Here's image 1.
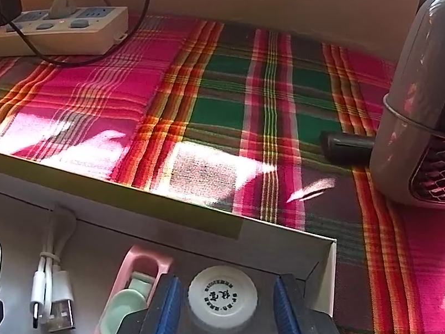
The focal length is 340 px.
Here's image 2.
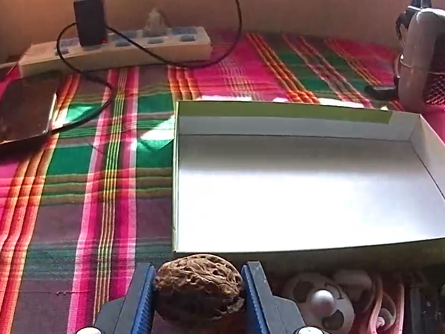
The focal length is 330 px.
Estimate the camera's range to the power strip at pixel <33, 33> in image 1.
26.5 cm
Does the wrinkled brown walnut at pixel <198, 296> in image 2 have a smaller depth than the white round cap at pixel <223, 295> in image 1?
yep
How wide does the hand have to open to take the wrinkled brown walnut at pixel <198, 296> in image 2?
2.9 cm
